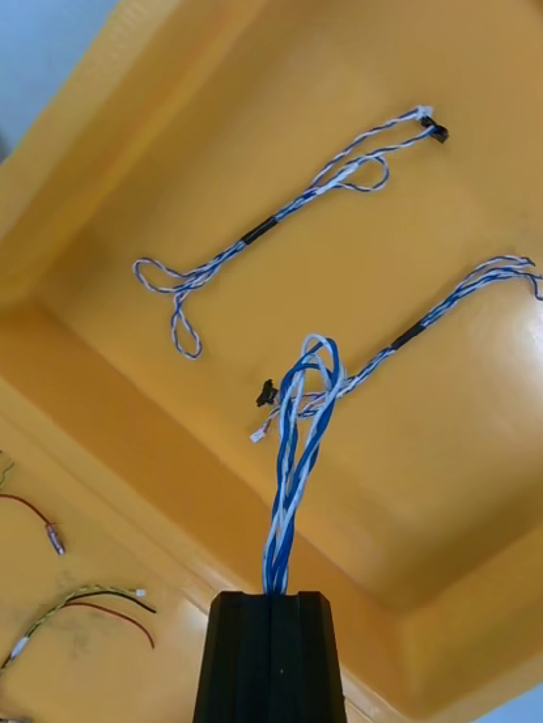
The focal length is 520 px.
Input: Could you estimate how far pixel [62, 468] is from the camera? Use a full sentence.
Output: Pixel [62, 468] appears at a camera distance of 9.4 inches.
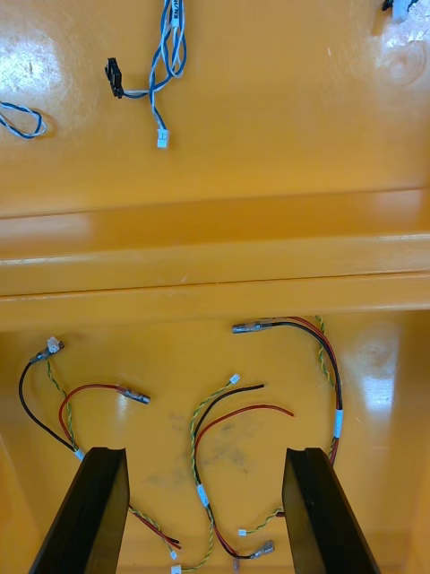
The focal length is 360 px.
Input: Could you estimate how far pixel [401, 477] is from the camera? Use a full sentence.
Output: Pixel [401, 477] appears at a camera distance of 9.9 inches.
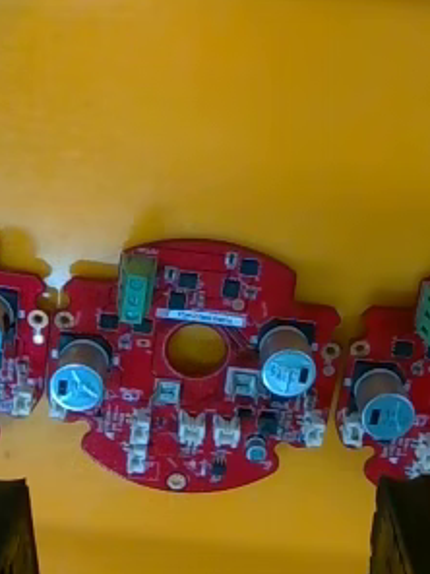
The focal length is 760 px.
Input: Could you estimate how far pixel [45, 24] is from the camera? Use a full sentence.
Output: Pixel [45, 24] appears at a camera distance of 7.7 inches.
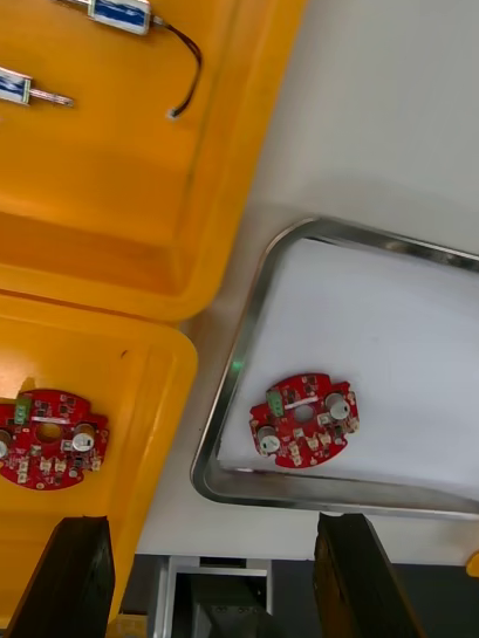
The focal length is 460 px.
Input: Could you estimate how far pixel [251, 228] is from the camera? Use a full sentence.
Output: Pixel [251, 228] appears at a camera distance of 12.4 inches.
